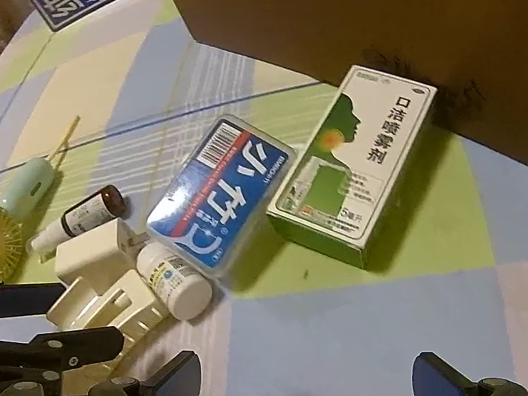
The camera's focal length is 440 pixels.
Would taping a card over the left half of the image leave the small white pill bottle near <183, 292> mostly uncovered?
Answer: no
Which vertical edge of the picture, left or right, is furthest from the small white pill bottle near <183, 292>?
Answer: right
